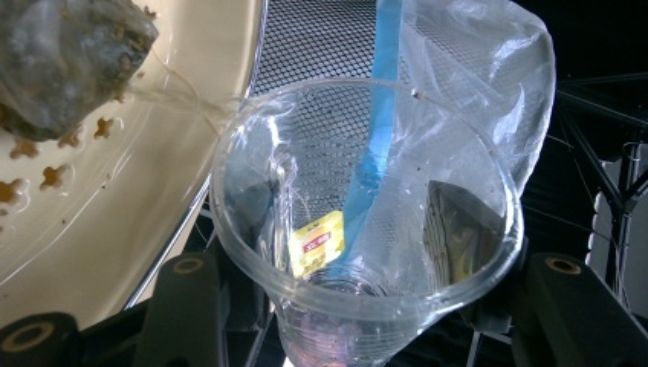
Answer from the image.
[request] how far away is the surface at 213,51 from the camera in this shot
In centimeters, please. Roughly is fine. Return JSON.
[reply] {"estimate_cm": 11}
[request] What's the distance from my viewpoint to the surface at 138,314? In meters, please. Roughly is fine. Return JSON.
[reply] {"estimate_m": 0.07}
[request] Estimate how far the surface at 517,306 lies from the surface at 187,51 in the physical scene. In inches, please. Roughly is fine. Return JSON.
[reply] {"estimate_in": 5}
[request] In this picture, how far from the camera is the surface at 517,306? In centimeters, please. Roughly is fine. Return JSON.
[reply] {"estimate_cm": 7}
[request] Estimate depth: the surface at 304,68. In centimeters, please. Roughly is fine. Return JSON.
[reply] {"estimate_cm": 21}
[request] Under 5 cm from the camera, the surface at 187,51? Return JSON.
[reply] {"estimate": false}
